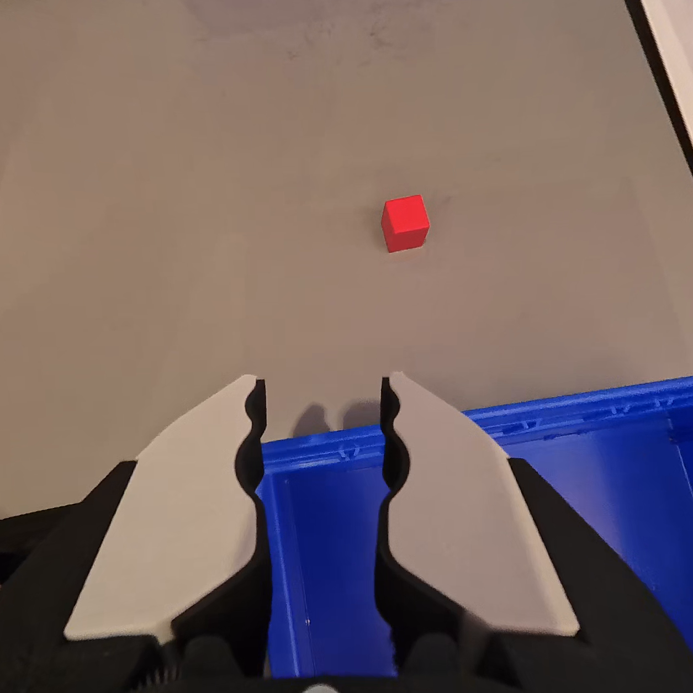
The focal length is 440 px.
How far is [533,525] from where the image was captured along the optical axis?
0.08 metres

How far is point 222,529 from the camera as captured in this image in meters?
0.07

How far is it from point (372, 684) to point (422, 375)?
265mm

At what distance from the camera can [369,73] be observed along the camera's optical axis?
1.262ft

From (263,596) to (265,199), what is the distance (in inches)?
12.32

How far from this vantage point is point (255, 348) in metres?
0.31

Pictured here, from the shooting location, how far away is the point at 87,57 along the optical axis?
14.68 inches

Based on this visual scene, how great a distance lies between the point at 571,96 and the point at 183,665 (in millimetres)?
452

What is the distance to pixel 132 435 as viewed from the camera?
0.28 meters

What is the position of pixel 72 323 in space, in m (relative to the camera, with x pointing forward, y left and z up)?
(0.304, 0.192, 0.011)

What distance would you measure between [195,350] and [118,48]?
25.7 centimetres

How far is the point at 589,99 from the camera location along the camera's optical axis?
1.277ft

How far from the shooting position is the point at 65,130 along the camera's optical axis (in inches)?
13.82

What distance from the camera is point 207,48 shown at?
0.38 metres

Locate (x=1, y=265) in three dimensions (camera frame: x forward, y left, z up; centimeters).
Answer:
(31.3, 24.6, 5.2)

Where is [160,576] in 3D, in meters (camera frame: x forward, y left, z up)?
(0.064, 0.030, -0.037)
